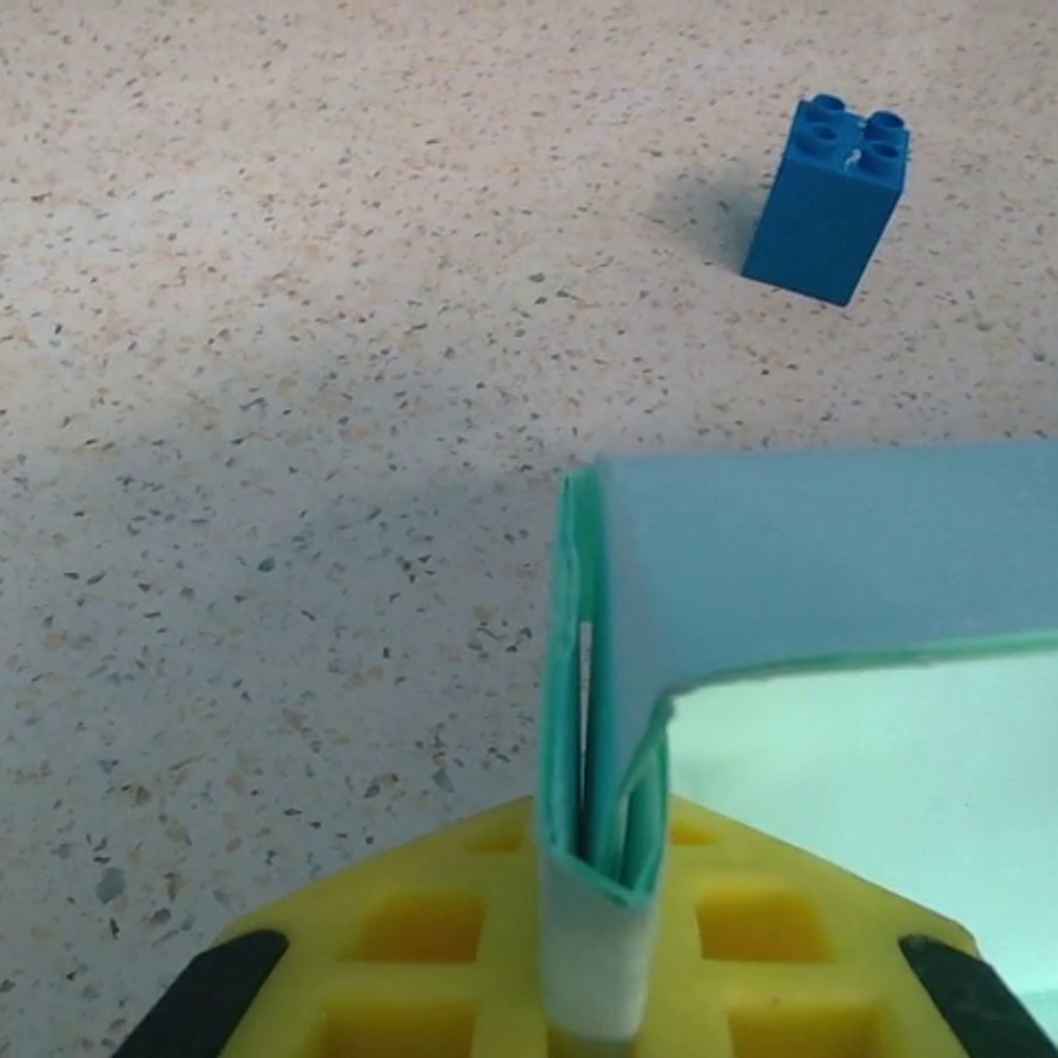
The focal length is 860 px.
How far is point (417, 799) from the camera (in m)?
0.150
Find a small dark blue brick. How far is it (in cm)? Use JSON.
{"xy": [832, 199], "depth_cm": 22.1}
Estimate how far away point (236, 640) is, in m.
0.162
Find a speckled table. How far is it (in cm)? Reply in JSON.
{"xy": [201, 333], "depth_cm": 20.6}
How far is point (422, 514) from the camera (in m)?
0.185
